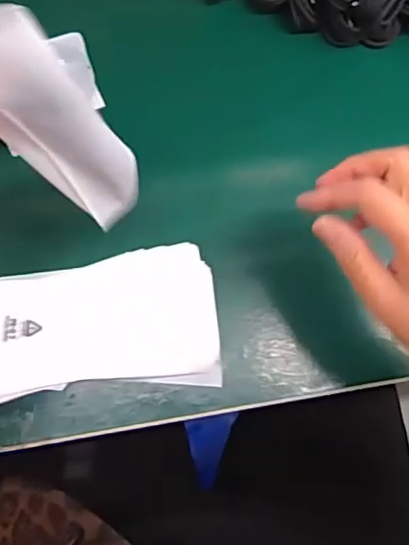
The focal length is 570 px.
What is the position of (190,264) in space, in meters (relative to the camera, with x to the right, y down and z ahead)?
(-0.010, -0.007, 0.424)

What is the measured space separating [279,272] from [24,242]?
0.754 feet

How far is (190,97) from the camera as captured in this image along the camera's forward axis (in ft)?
1.675

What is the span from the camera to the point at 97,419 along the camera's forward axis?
40.3cm

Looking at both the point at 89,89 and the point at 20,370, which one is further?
the point at 89,89

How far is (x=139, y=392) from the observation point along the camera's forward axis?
0.412 metres

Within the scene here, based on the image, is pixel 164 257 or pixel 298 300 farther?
pixel 298 300

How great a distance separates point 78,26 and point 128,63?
5.4 centimetres

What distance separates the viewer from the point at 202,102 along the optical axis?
0.513m

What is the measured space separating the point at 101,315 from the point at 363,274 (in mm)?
190

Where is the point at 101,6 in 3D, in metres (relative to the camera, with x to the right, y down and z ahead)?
(-0.093, -0.239, 0.482)

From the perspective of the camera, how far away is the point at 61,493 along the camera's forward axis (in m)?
0.431

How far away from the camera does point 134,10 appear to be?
0.486 m

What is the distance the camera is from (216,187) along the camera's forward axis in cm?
53.3

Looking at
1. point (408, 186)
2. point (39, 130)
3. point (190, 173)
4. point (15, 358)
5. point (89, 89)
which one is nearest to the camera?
point (39, 130)

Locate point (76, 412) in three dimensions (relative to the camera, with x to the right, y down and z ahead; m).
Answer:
(-0.090, 0.096, 0.409)

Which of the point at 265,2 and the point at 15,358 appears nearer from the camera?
the point at 15,358

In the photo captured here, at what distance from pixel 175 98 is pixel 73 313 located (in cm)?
22.4

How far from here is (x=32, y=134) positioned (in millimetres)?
289

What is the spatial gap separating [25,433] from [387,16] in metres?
0.419

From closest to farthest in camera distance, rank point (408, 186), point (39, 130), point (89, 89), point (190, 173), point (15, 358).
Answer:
point (39, 130), point (408, 186), point (15, 358), point (89, 89), point (190, 173)

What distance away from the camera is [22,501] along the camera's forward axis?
459 millimetres

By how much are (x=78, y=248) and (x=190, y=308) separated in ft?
0.459
